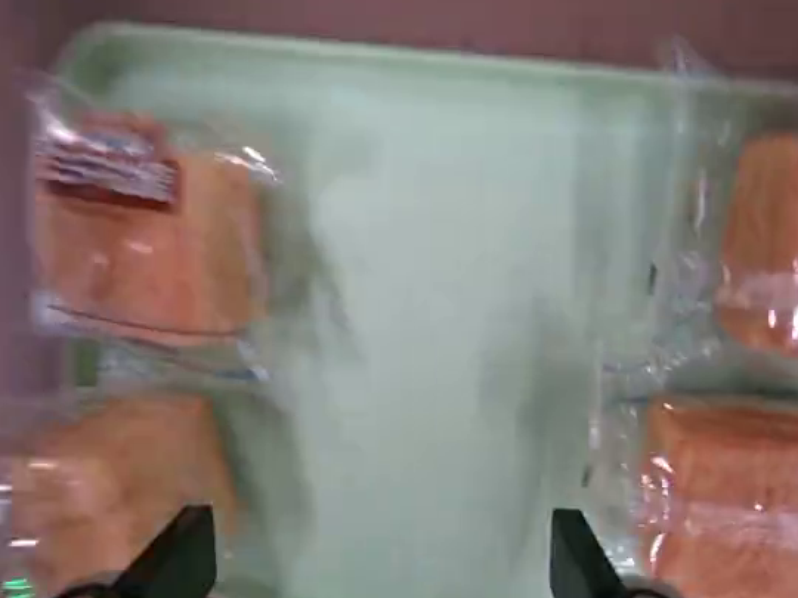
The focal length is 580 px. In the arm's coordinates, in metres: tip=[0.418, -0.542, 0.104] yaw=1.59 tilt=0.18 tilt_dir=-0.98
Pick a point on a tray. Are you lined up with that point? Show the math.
Tray: at (429, 338)
Going straight down, the gripper lands at: (437, 392)
Gap right in the image ≈ -0.004 m
Gap up in the image ≈ 0.024 m
Image right, in the arm's axes = (cos(yaw), sin(yaw)) = (cos(1.59), sin(1.59)) = (-0.019, 1.000)
Image up, in the arm's axes = (-sin(yaw), cos(yaw)) = (-1.000, -0.019)
Move = gap right × image right + gap up × image up = -0.004 × (-0.019, 1.000) + 0.024 × (-1.000, -0.019) = (-0.024, -0.004) m
New position = tip + move = (0.418, -0.542) + (-0.024, -0.004) = (0.394, -0.546) m
Length of the move = √((-0.024)² + (-0.004)²) = 0.024 m
Lined up (within 0.02 m)? 0.024 ≥ 0.02, so no
